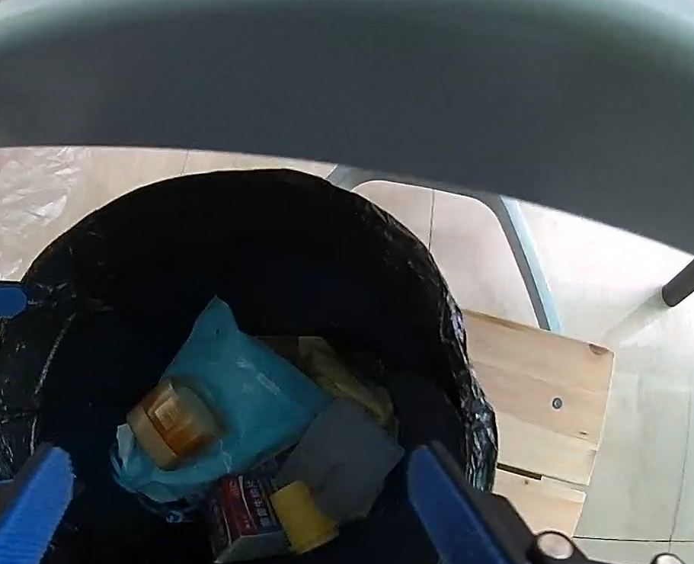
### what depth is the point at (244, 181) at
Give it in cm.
19.0 cm.

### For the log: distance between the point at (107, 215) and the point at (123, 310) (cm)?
6.1 cm.

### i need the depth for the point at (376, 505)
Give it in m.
0.241 m.

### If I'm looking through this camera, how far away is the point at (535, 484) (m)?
0.347 m.

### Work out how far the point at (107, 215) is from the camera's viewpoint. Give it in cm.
20.0 cm.

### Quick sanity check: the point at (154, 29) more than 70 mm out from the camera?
Nope.

